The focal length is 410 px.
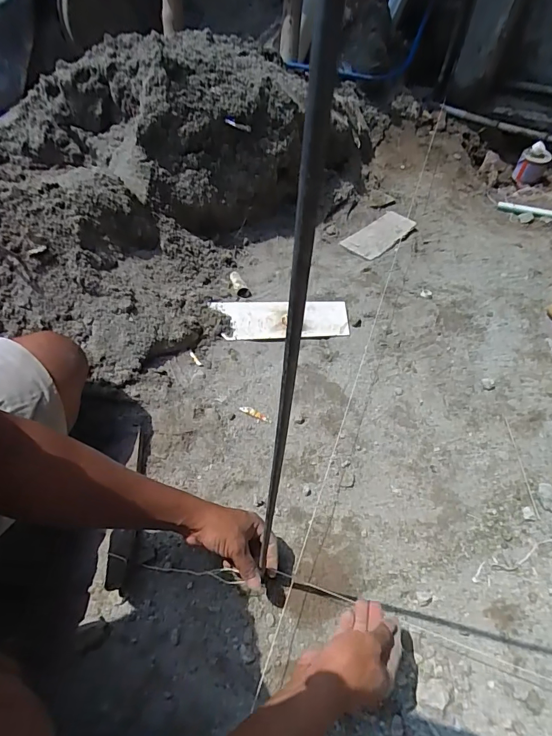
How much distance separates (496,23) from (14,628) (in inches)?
82.86

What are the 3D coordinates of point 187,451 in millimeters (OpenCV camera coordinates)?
(-147, 140, 690)

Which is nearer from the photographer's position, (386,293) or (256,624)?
(256,624)

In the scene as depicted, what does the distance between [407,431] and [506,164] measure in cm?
146.9

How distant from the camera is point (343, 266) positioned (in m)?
1.051

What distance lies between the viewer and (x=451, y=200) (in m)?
1.281

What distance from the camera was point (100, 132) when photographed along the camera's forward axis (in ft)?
3.452

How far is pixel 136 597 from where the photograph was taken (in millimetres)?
563

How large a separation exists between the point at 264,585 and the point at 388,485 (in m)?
0.253

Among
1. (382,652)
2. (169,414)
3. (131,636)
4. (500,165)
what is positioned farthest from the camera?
(500,165)

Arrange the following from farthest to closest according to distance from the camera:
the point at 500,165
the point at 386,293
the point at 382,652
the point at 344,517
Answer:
1. the point at 500,165
2. the point at 386,293
3. the point at 344,517
4. the point at 382,652

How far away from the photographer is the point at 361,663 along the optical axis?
39.9cm

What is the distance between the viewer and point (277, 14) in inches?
60.06

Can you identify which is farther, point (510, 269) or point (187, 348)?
point (510, 269)

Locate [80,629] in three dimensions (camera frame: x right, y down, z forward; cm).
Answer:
(-24.9, 33.4, 53.7)

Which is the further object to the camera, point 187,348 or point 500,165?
point 500,165

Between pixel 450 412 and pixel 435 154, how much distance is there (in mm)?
1077

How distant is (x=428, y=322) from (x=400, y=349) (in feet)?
0.377

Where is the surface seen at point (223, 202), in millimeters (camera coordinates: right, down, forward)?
(-130, -414, 1009)

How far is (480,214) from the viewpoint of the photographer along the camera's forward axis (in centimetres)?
127.1

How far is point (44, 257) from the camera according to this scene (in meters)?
0.704

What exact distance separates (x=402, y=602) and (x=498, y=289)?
76.2 cm

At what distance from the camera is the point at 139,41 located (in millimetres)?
1023
